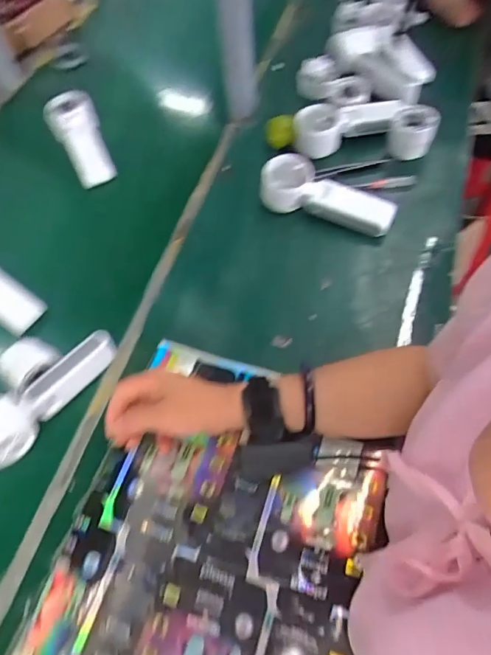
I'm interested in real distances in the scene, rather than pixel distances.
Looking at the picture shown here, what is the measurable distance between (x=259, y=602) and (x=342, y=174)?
51.2 centimetres

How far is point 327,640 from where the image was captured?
37.7 cm

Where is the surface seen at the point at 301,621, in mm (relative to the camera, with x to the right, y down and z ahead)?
(47, 247, 385)

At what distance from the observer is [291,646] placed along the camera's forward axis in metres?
0.38

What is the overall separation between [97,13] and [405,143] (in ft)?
2.32

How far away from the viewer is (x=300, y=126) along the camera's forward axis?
63.4cm

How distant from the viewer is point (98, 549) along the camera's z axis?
0.42 metres

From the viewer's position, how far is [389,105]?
64.9 centimetres

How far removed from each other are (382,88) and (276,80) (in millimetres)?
201

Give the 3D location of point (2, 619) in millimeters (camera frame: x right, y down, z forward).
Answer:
(-215, 258, 405)

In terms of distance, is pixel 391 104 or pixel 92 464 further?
pixel 391 104

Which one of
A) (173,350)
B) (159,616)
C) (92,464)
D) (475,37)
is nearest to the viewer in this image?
(159,616)

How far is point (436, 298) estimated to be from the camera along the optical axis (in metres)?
0.53

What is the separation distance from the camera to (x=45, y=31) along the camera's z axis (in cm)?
88.9

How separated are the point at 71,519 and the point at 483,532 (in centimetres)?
35.5

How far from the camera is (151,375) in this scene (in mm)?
443

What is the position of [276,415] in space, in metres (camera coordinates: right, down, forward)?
(0.029, 0.082, 0.424)

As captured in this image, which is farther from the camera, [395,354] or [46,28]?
[46,28]

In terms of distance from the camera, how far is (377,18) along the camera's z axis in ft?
2.29

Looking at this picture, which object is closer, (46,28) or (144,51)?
(46,28)

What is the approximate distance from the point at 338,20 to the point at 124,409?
70.5 cm

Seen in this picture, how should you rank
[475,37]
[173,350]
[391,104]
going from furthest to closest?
[475,37], [391,104], [173,350]

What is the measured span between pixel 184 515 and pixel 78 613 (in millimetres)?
117
